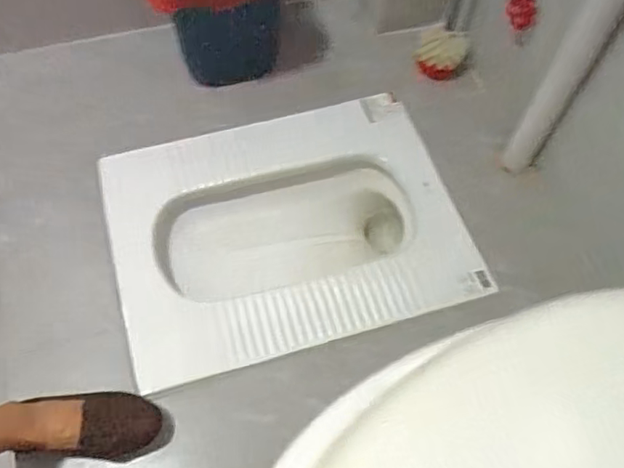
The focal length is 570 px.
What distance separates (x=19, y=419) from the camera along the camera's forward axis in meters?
0.711

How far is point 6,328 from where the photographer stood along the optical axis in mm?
970

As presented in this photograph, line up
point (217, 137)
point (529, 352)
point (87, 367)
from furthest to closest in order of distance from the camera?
point (217, 137) > point (87, 367) > point (529, 352)

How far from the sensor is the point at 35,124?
1145 mm

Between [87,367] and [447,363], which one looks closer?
[447,363]

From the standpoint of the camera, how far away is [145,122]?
115.0cm

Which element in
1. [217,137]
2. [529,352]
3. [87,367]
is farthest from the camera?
[217,137]

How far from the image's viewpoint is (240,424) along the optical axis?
0.806 metres

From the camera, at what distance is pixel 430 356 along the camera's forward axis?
441 mm

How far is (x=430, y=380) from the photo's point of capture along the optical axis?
42.7 centimetres

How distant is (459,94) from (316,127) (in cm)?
29.7

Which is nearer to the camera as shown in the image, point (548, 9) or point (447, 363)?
point (447, 363)

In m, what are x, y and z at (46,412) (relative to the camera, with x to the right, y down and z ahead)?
(-0.349, 0.234, 0.733)

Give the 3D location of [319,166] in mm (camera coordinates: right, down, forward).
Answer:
(13, -127, 1066)

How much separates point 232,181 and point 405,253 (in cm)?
33.4

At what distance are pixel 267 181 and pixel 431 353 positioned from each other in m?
0.664

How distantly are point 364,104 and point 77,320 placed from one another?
67.0 cm

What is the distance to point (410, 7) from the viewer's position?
1.312m

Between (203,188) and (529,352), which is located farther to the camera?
(203,188)

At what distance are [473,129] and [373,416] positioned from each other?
31.56 inches

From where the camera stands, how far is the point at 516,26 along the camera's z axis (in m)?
1.015

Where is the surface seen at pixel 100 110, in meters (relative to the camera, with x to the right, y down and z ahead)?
(-0.433, -0.254, 1.146)

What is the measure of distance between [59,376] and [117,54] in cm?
64.6
